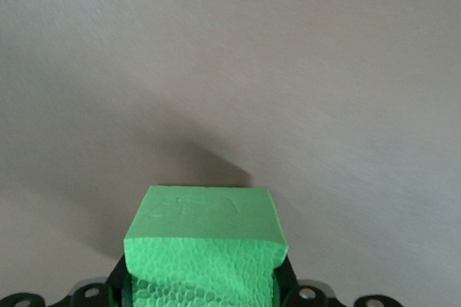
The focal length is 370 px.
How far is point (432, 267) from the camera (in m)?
0.22
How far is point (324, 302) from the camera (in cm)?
11.2
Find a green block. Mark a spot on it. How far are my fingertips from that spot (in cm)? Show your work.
Where the fingertips would meet: pixel (206, 273), depth ≈ 16.4 cm
Green block: pixel (204, 249), depth ≈ 12.7 cm
Forward = object depth - fingertip depth = 12.7 - 16.4 = -3.7 cm
Right of the fingertips ≈ 0.2 cm
Down from the fingertips ≈ -2.3 cm
Total distance = √(forward² + right² + down²) = √((-3.7)² + 0.2² + (-2.3)²) = 4.4 cm
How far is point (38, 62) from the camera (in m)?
0.18
